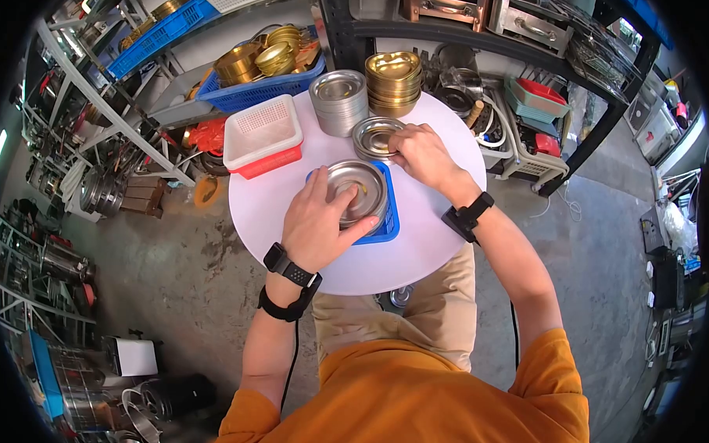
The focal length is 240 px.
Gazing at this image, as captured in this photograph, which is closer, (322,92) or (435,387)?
(435,387)

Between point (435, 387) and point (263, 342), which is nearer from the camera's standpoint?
point (435, 387)

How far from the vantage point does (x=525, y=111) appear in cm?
77.9

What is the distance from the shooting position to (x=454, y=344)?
1.510 feet

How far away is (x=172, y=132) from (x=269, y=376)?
61.97 inches

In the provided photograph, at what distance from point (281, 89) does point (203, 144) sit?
0.787m

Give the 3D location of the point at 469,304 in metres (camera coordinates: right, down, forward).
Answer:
(0.268, 0.195, 0.492)

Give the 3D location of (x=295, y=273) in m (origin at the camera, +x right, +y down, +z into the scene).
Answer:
(-0.072, 0.064, 0.284)

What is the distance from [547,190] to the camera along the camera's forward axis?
1086 millimetres

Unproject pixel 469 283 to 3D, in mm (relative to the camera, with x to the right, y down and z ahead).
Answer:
(287, 155, 536)

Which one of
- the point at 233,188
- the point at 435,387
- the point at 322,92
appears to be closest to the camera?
the point at 435,387

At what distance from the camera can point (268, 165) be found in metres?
0.477

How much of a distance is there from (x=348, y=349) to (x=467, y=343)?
11.11 inches

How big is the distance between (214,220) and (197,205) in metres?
0.212

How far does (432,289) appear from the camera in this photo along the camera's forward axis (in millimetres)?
567

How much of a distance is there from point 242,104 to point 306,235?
0.813 meters

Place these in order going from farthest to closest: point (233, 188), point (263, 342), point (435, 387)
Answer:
point (233, 188) > point (263, 342) > point (435, 387)

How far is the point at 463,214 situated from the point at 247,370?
41.6cm

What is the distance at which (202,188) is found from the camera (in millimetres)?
1389

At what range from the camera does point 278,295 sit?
28.6 cm

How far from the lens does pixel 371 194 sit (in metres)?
0.371

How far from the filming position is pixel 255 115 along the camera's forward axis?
0.512m

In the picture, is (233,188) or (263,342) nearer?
(263,342)
